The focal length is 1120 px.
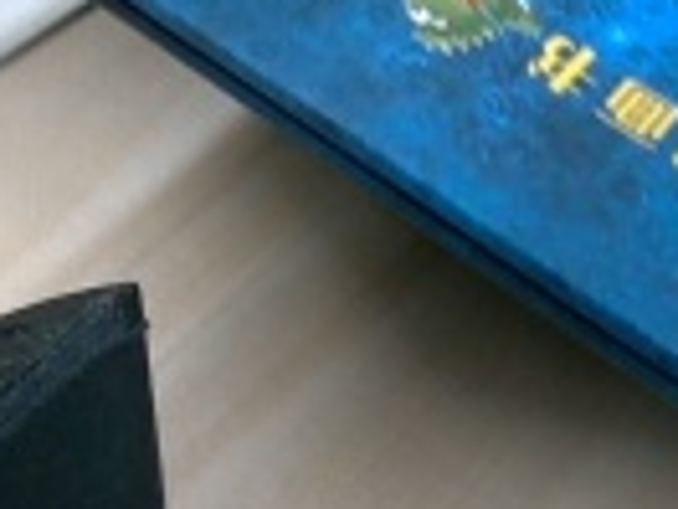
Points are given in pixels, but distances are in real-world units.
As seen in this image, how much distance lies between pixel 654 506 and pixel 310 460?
0.04 meters

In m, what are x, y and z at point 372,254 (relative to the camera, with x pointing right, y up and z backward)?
(0.005, 0.000, -0.161)

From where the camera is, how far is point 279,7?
112 mm

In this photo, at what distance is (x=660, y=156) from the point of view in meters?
0.10

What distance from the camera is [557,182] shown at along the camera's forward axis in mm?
99

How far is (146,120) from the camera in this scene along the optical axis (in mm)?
172

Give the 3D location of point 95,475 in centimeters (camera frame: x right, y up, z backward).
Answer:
(-1.6, -1.5, -8.2)

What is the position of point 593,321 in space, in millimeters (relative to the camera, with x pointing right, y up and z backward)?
(22, -6, -93)

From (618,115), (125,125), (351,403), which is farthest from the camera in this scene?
(125,125)

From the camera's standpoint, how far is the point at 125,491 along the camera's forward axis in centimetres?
8.6

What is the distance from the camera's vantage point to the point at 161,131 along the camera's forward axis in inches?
6.75

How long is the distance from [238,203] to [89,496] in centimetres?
8.7

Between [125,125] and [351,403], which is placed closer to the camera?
[351,403]

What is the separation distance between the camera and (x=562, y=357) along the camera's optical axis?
0.499ft

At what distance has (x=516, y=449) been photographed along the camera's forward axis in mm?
146

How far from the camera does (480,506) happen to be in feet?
0.47

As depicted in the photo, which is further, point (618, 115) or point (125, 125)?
point (125, 125)

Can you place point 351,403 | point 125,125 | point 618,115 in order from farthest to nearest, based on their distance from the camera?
point 125,125
point 351,403
point 618,115

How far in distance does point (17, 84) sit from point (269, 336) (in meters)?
0.06

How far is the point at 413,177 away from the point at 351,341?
4.7 centimetres

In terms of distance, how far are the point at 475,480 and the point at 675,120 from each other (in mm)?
60

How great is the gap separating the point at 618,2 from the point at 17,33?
99 mm
